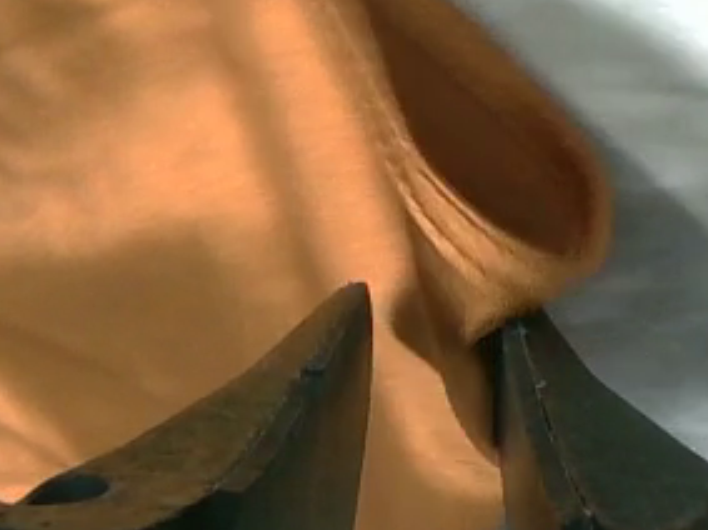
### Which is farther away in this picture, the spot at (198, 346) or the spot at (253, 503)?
spot at (198, 346)

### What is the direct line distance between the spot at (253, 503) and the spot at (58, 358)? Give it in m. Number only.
0.212

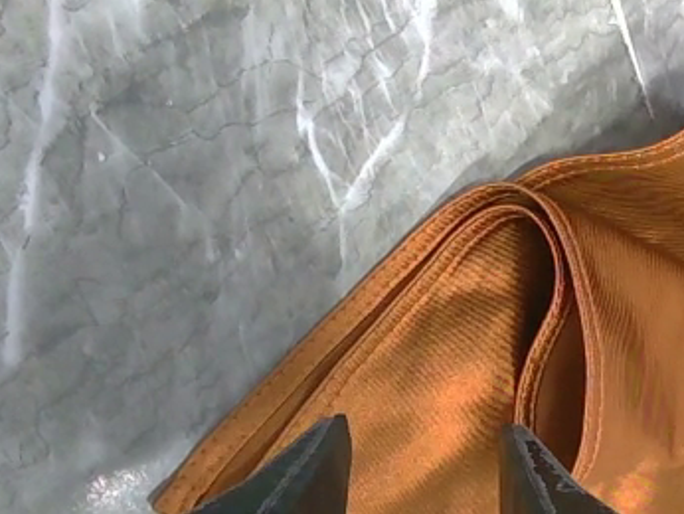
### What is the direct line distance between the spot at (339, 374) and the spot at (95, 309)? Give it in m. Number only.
0.061

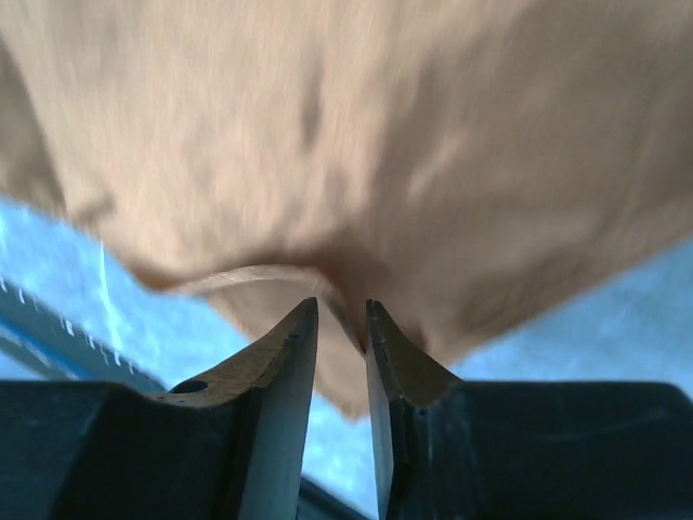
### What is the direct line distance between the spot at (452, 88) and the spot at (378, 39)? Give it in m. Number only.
0.023

